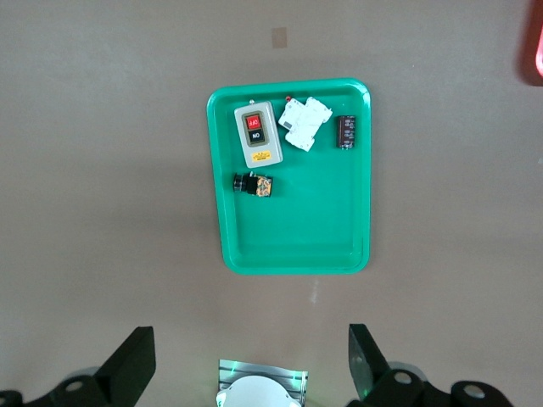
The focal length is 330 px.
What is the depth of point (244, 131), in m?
0.518
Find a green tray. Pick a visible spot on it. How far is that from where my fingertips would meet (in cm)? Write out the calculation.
Where the fingertips would meet: pixel (253, 331), depth ≈ 16.4 cm
Green tray: pixel (308, 229), depth ≈ 60.4 cm
Forward = object depth − fingertip depth = 60.4 − 16.4 = 44.0 cm
Right of the fingertips ≈ 7.3 cm
Down from the fingertips ≈ -2.2 cm
Total distance = √(forward² + right² + down²) = √(44.0² + 7.3² + (-2.2)²) = 44.7 cm
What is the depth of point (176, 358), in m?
0.728
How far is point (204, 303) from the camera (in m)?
0.677
